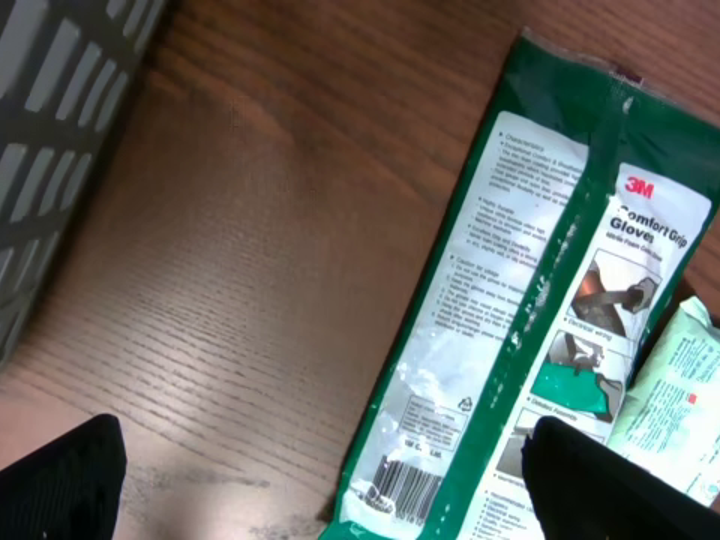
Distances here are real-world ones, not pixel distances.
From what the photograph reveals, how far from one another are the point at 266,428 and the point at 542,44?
0.847 feet

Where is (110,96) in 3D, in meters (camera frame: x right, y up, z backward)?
(-0.099, 0.069, -0.185)

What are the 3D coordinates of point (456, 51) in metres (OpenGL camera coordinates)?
(0.050, 0.115, -0.261)

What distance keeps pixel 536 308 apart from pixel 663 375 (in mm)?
83

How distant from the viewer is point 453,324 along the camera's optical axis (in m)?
0.268

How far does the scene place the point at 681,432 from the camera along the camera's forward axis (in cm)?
28.5

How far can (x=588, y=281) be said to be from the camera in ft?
0.881

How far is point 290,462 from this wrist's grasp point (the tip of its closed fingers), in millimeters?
201

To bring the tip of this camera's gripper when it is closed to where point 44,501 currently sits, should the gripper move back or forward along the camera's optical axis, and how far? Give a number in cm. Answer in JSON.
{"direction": "back", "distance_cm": 2.9}

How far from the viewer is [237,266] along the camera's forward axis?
25.8cm

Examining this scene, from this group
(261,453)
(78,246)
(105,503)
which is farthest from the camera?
(261,453)

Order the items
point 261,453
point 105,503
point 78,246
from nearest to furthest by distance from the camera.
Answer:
point 105,503 < point 78,246 < point 261,453

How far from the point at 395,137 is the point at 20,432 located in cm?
26.1

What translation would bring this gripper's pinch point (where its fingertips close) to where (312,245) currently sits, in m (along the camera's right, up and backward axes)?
(-0.017, 0.047, -0.168)

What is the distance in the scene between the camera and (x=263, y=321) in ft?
0.867

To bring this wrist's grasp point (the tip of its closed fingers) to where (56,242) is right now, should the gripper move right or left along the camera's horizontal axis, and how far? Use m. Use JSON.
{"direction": "left", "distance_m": 0.126}

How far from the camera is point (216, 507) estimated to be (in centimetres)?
27.5

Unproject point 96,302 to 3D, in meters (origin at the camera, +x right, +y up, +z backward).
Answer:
(-0.141, -0.017, -0.250)

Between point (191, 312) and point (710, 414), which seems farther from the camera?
point (710, 414)

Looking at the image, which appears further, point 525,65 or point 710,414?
point 710,414

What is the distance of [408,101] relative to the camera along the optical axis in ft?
0.854

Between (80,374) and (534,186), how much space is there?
0.866ft

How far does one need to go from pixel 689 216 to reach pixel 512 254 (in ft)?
0.321

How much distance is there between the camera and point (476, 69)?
0.264 meters

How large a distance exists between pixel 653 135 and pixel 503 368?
147mm

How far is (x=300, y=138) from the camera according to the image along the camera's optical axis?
0.835ft

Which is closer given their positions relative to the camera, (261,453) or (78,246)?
(78,246)
